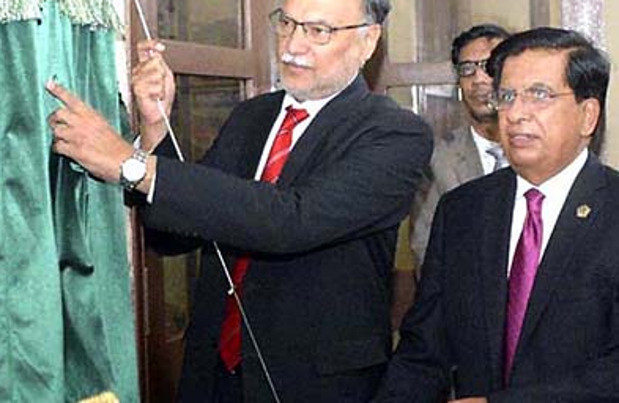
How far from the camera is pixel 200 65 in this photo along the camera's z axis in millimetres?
2922

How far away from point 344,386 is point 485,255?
0.33 m

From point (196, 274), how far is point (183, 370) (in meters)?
0.63

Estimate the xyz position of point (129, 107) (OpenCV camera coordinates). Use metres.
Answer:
(-0.35, -0.18, 2.60)

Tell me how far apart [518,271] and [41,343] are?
807 millimetres

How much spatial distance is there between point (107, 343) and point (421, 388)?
0.55 metres

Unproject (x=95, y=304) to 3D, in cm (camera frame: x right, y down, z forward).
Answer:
(-36, 18, 227)

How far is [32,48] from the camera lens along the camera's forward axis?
6.84ft

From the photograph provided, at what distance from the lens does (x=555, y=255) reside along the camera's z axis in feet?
7.41

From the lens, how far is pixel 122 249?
7.83ft

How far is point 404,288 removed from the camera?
3690 mm

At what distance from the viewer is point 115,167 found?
83.3 inches

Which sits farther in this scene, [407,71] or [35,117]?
[407,71]

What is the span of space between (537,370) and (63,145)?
855mm

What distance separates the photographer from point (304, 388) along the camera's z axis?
233 cm

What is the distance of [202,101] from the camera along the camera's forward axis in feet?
9.82

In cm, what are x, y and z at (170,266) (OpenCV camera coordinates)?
(-30, 14, 287)

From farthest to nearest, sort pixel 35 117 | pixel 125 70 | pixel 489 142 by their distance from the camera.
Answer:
1. pixel 489 142
2. pixel 125 70
3. pixel 35 117

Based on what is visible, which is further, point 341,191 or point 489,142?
point 489,142

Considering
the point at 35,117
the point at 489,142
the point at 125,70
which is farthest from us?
the point at 489,142

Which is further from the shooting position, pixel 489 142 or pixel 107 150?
pixel 489 142

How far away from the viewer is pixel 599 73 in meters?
2.34

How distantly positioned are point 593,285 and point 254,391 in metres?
0.59
